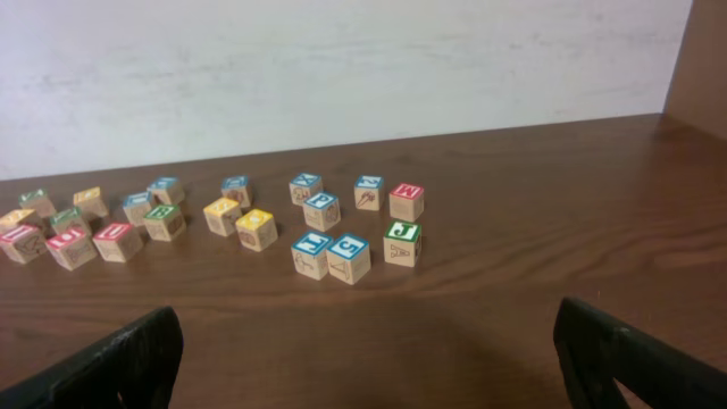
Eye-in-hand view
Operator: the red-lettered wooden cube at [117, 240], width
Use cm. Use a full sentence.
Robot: The true width of the red-lettered wooden cube at [117, 240] is 4.4 cm.
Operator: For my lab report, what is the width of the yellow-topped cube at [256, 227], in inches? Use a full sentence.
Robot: The estimated width of the yellow-topped cube at [256, 227] is 1.6 in.
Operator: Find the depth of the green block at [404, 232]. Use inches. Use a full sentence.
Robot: The range from the camera to the green block at [404, 232] is 13.8 in.
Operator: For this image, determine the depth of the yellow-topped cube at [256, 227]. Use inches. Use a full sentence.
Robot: Along the camera's viewing axis, the yellow-topped cube at [256, 227] is 14.8 in out.
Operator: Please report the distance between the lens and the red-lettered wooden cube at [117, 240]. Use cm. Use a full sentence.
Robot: Measured from the camera, the red-lettered wooden cube at [117, 240] is 38.0 cm away.
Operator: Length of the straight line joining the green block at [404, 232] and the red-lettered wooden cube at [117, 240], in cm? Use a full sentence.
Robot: The direct distance between the green block at [404, 232] and the red-lettered wooden cube at [117, 240] works out to 29.7 cm.
